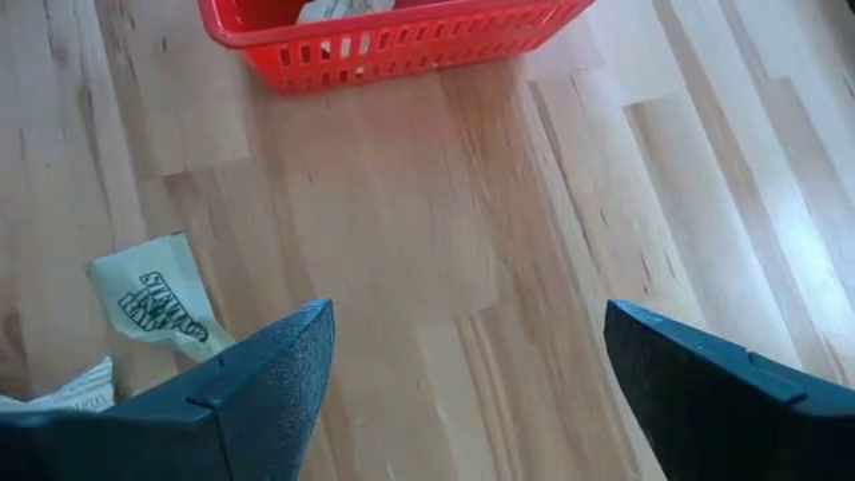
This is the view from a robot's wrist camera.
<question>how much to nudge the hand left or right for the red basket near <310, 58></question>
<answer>left 52 mm</answer>
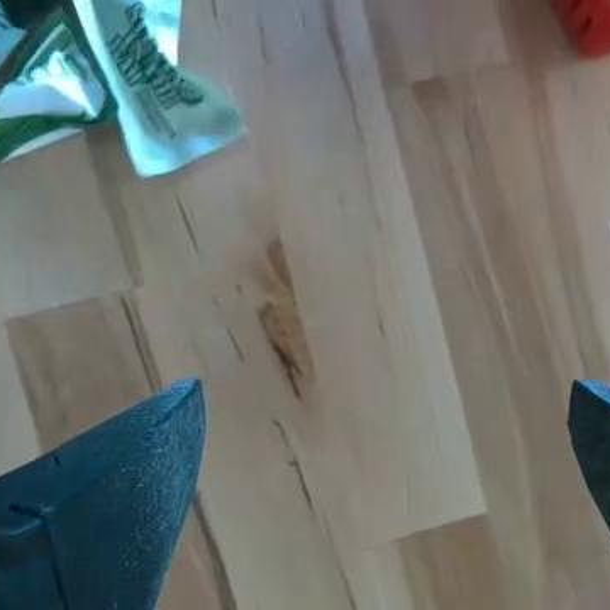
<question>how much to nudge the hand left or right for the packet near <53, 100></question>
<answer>left 94 mm</answer>
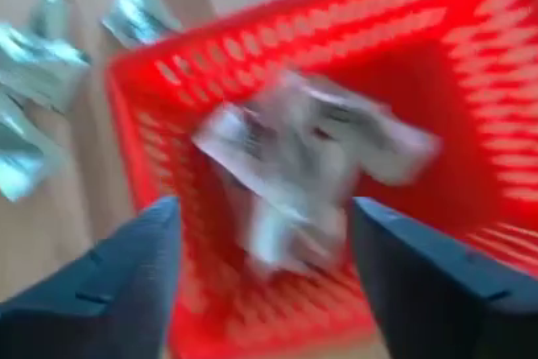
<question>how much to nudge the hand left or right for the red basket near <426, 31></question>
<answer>right 77 mm</answer>
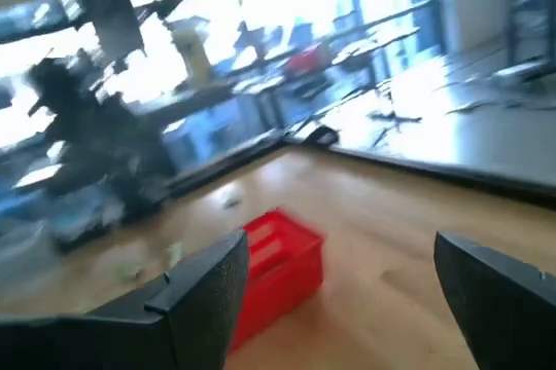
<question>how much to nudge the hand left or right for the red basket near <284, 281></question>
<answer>left 36 mm</answer>
